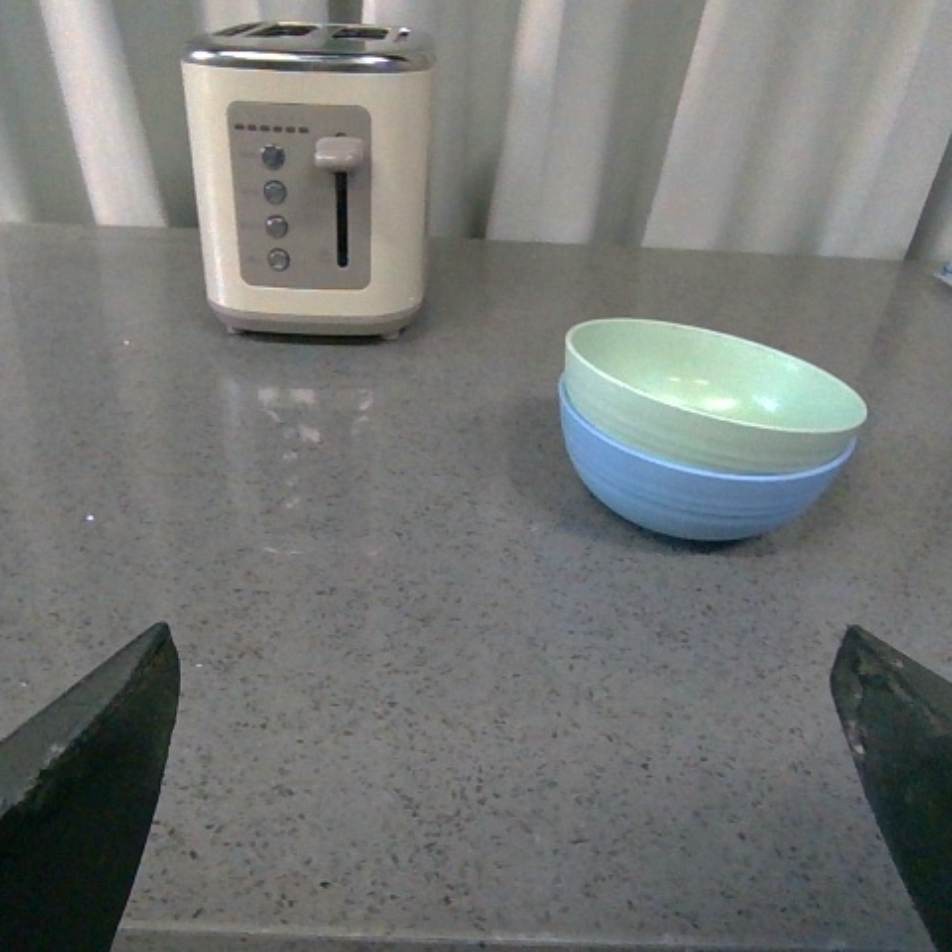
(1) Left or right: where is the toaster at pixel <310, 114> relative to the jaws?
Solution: left
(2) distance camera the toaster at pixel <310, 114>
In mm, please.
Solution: about 462 mm
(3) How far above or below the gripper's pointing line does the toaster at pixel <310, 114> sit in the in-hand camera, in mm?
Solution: up: 28 mm
